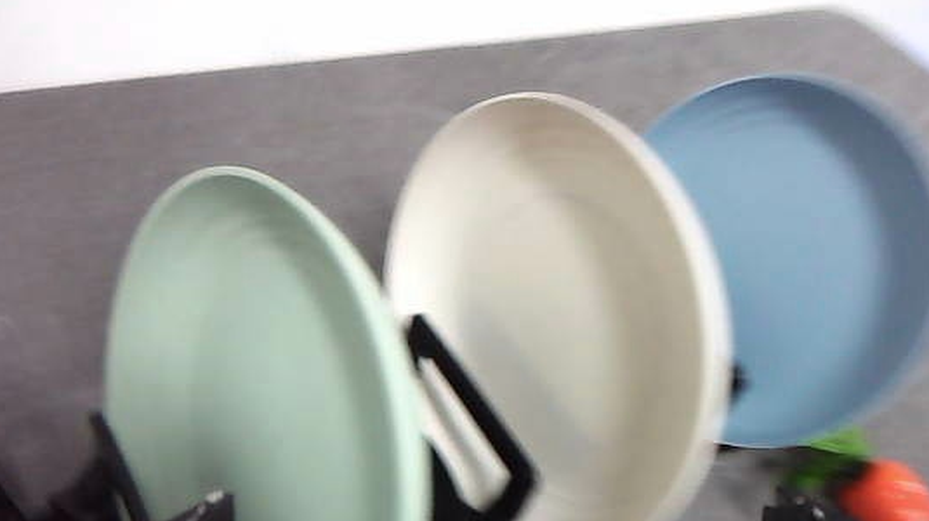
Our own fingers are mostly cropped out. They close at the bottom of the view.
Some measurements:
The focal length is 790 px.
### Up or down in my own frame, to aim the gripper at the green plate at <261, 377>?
The gripper should go down.

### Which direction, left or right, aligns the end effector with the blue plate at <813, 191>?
Right, as far as I can tell.

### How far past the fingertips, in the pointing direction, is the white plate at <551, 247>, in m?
0.246 meters along the approach axis.

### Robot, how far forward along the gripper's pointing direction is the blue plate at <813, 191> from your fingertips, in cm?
Close to 32.5 centimeters.

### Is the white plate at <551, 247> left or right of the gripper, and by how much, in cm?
Something like 2.2 centimeters to the right.

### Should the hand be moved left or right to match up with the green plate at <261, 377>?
Left, that's it.

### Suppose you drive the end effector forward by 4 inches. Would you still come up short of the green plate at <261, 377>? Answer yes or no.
yes

